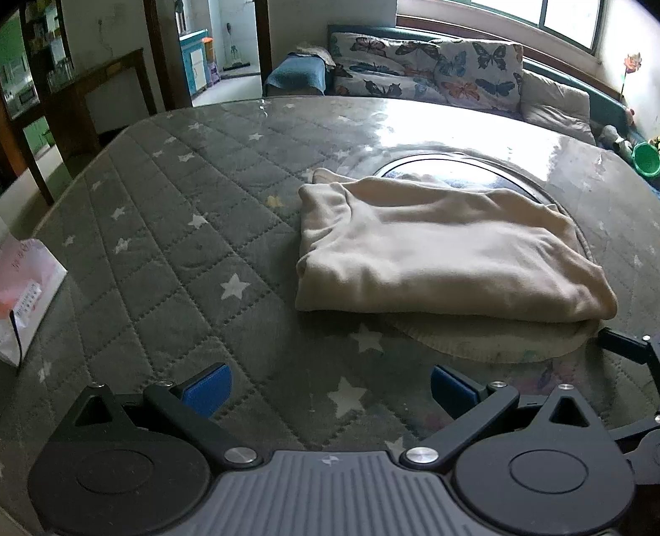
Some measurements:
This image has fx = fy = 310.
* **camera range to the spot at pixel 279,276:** 231 millimetres
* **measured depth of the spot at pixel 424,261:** 202 millimetres
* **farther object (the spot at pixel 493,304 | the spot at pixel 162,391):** the spot at pixel 493,304
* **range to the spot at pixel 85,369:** 172 millimetres
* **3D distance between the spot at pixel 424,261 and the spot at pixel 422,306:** 31 millimetres
